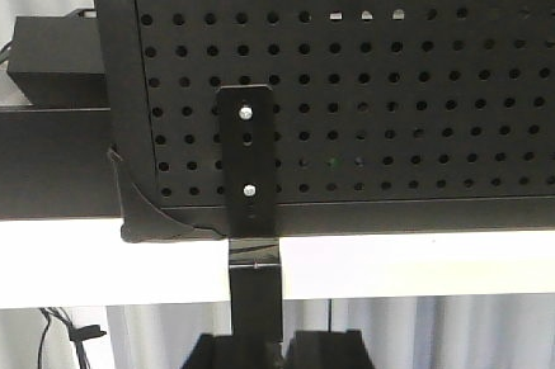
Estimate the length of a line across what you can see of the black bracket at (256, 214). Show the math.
True size ≈ 2.8 cm
Opposite edges: (228, 216), (276, 213)
Apparent size = √((276 − 228)² + (216 − 213)²) = 48 px
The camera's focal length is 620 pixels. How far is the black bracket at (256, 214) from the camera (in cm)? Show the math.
Depth = focal length × true size / apparent size = 620 × 2.8 / 48 = 36.2 cm
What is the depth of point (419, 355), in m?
1.327
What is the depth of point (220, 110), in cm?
33.6
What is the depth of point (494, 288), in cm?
36.0
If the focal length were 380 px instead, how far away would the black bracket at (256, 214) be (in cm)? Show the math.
Depth = focal length × true size / apparent size = 380 × 2.8 / 48 = 22.2 cm
